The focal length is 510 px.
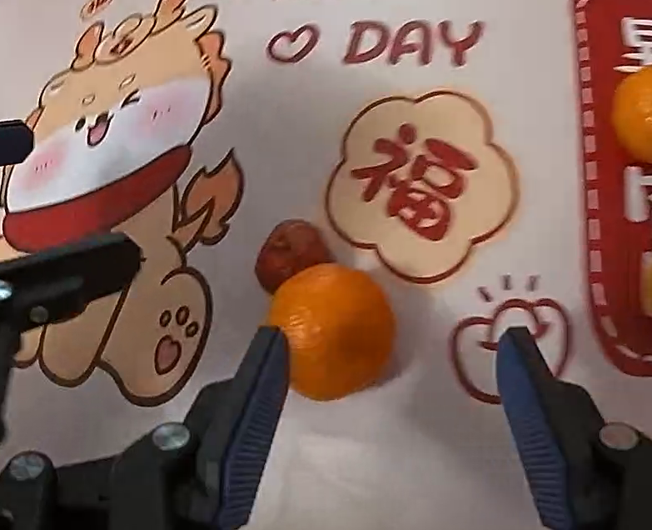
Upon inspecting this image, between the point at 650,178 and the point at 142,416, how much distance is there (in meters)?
0.237

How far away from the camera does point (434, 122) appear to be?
215 millimetres

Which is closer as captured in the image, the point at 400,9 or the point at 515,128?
the point at 515,128

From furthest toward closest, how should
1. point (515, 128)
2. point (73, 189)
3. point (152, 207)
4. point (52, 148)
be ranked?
point (52, 148), point (73, 189), point (152, 207), point (515, 128)

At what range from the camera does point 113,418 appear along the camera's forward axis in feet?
0.689

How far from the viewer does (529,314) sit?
175 mm

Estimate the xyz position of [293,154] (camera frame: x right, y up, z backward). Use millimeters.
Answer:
(-15, 50, -230)

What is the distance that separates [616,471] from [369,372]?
10.0 centimetres

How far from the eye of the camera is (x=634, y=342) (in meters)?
0.158

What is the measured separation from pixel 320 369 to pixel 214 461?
78 mm

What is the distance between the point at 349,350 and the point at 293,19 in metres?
0.200

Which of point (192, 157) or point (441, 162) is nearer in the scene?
point (441, 162)

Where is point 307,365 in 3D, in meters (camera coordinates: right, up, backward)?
(-0.006, -0.031, -0.155)

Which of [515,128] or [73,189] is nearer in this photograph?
[515,128]

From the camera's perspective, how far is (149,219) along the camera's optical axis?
0.242 metres

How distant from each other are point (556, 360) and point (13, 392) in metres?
0.262

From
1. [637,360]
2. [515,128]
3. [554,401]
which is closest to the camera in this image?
[554,401]

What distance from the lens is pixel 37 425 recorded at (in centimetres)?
22.1

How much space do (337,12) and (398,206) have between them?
0.424ft

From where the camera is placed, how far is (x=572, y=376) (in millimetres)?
162

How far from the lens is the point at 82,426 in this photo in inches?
8.40

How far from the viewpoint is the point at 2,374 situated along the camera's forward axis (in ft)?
0.295

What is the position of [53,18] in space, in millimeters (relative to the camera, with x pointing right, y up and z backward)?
(-249, 205, -365)
